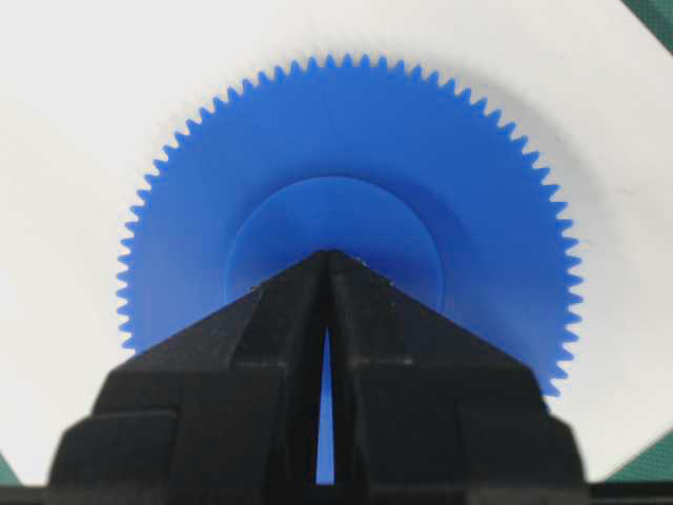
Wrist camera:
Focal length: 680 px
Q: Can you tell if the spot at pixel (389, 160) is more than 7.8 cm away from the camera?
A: Yes.
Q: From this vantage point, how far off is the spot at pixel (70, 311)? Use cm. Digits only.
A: 20.3
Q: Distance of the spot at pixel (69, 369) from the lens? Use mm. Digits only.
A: 205
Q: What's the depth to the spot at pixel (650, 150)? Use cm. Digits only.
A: 16.8
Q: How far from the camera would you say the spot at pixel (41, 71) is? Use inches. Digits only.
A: 7.8
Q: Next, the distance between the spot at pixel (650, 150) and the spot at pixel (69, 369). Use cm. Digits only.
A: 17.2
